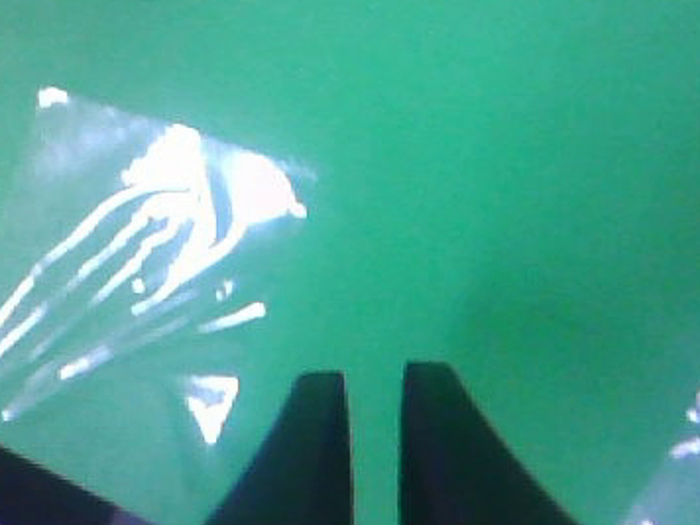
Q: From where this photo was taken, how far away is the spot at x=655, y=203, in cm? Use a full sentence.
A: Along the camera's viewing axis, the spot at x=655, y=203 is 18.6 cm out.
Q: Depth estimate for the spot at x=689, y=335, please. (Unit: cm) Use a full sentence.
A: Seen from the camera, the spot at x=689, y=335 lies at a depth of 19.1 cm.
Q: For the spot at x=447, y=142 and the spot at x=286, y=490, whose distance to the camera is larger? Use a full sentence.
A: In this photo, of the spot at x=447, y=142 and the spot at x=286, y=490, the more distant one is the spot at x=447, y=142.
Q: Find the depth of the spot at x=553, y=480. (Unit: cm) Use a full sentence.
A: The depth of the spot at x=553, y=480 is 19.9 cm.
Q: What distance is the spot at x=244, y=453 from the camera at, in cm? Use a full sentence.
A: The spot at x=244, y=453 sits 20.5 cm from the camera.
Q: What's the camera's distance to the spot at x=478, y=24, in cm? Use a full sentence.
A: The spot at x=478, y=24 appears at a camera distance of 18.3 cm.
